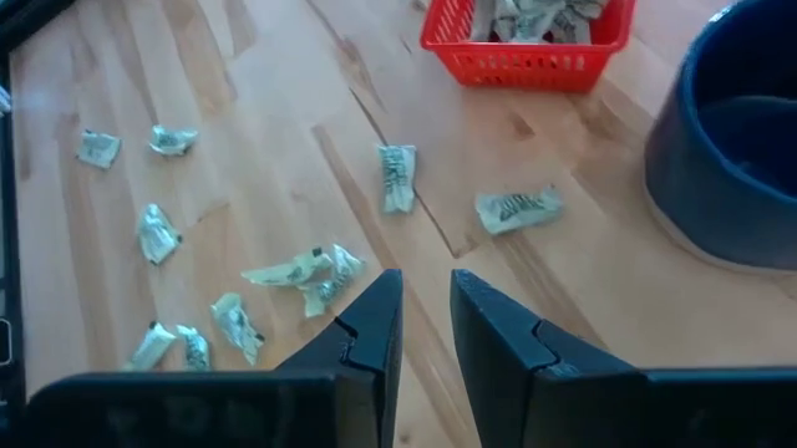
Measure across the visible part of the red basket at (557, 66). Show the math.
Actual span ≈ 10.8 cm
Edge pixels: (421, 46), (624, 46)
Span in the image = 624 − 421 = 203 px
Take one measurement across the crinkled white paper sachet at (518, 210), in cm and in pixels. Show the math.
Actual span ≈ 4.8 cm
Edge pixels: (479, 216), (562, 204)
Span in the image = √((562 − 479)² + (216 − 204)²) = 84 px
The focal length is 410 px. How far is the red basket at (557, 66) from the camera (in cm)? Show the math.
Depth = focal length × actual span ÷ span in the image = 410 × 10.8 ÷ 203 = 21.8 cm
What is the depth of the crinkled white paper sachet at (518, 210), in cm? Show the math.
Depth = focal length × actual span ÷ span in the image = 410 × 4.8 ÷ 84 = 23.4 cm
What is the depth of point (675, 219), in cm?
19.7
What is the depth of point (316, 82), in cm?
33.9
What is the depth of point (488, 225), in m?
0.243
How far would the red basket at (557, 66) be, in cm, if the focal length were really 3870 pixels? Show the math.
Depth = focal length × actual span ÷ span in the image = 3870 × 10.8 ÷ 203 = 205.9 cm
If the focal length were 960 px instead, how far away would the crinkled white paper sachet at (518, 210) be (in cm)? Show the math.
Depth = focal length × actual span ÷ span in the image = 960 × 4.8 ÷ 84 = 54.9 cm
